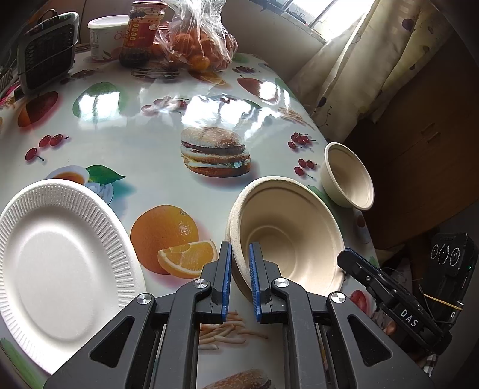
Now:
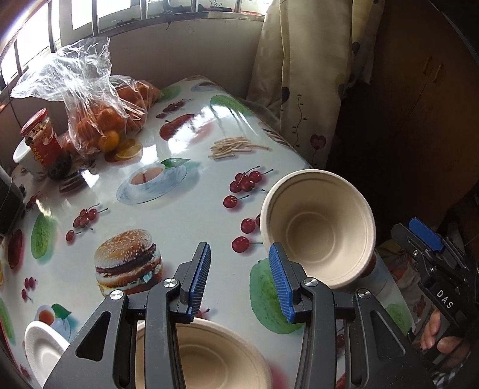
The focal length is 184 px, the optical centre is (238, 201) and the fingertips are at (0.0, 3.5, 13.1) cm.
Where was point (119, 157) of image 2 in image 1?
[204, 79]
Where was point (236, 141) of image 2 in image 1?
[295, 114]
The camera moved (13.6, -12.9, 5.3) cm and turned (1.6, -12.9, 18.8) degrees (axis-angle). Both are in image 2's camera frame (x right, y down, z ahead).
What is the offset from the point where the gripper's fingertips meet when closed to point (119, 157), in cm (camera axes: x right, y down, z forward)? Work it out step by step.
Match in image 1: (204, 79)
Lens distortion: too large to triangulate
Depth ≈ 26.1 cm
Right of the camera ≈ -20.3 cm
Down from the camera ≈ -7.4 cm
Offset = (right, down, depth) − fingertips = (-20.3, -7.4, 26.1) − (0.0, 3.5, 13.1) = (-20.3, -10.9, 13.0) cm
Between the fingers? no
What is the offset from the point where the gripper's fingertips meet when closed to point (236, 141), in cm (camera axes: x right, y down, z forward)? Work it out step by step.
Match in image 1: (295, 114)
Lens distortion: noticeable, but triangulation still works here
Without the rotation = (295, 114) rotated by (-1.6, 12.9, -18.8) degrees = (309, 92)
Shift in x = 309 − 236 = 73 px
Pixels from centre = 309 − 238 = 71 px
Depth = (focal length × move right − pixels from centre × move ahead) ÷ shift = (184 × 13.6 − 71 × 5.3) ÷ 73 = (2502.4 − 376.3) ÷ 73 = 2126.1 ÷ 73 = 29.1 cm
Right of the camera ≈ -0.2 cm
Down from the camera ≈ -9.7 cm
Offset = (right, down, depth) − fingertips = (-0.2, -9.7, 29.1) − (0.0, 3.5, 13.1) = (-0.2, -13.2, 16.0) cm
Between the fingers? no
